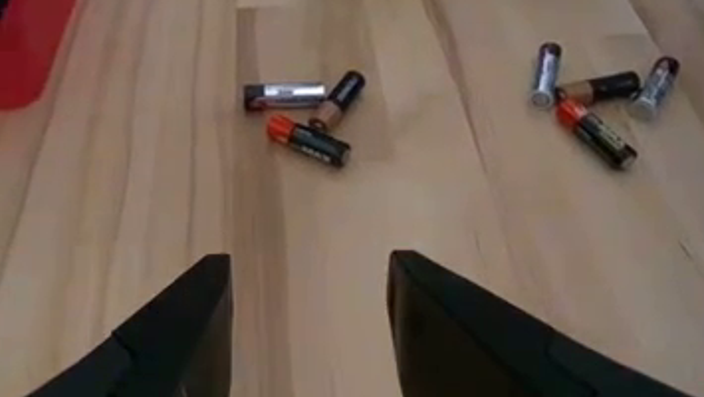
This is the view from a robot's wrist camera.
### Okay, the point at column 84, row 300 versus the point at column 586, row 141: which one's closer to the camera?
the point at column 84, row 300

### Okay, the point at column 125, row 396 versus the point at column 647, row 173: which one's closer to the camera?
the point at column 125, row 396

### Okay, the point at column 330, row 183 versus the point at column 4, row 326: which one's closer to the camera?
the point at column 4, row 326

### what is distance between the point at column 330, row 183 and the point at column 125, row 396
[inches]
approx. 11.8in

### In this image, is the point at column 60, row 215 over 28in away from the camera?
no

